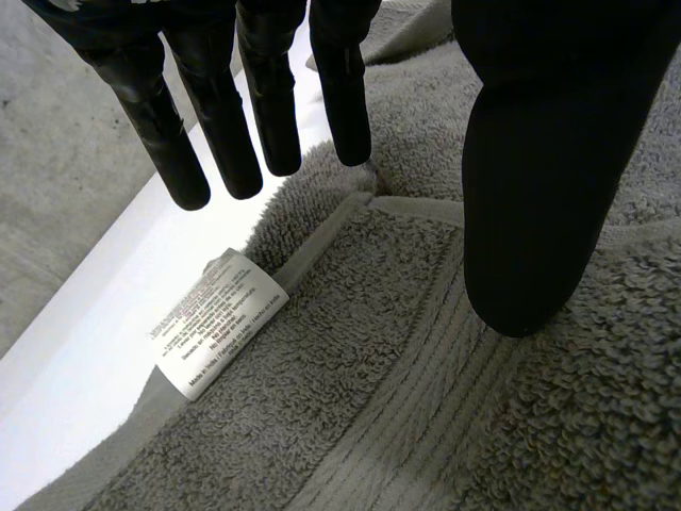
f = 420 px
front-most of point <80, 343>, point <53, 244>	point <80, 343>
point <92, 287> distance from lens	17.6 inches
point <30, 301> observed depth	18.9 inches
